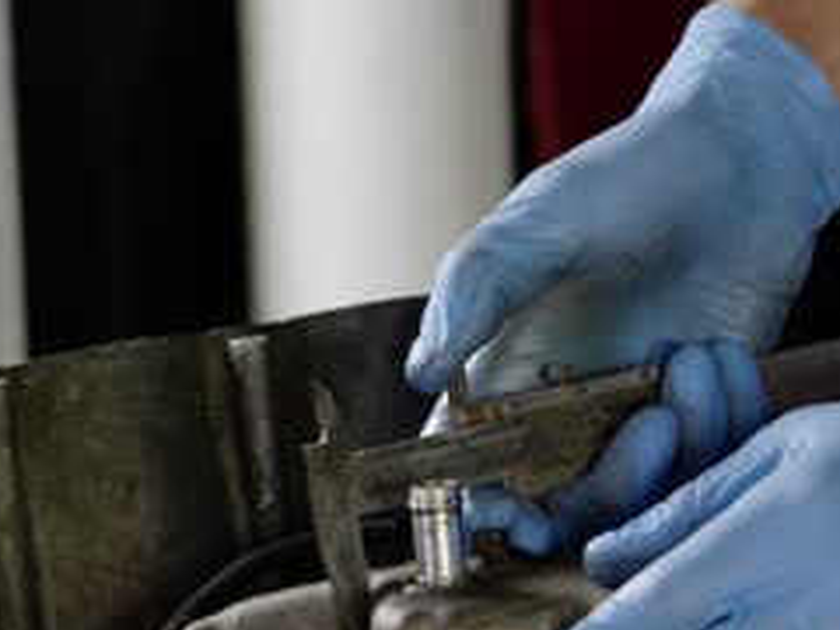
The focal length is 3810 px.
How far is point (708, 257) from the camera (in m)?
1.28
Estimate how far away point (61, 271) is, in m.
1.50
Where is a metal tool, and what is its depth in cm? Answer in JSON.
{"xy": [586, 428], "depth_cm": 113.1}
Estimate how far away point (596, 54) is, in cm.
156.9
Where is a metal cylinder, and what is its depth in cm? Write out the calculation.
Pixel: (439, 533)
Edge pixels: (432, 484), (446, 586)
Apparent size = √((446 − 432)² + (586 − 484)²) = 103 px
Physical size ≈ 2.9 cm
Distance = focal length × physical size ÷ apparent size = 3810 × 2.9 ÷ 103 = 107.3 cm
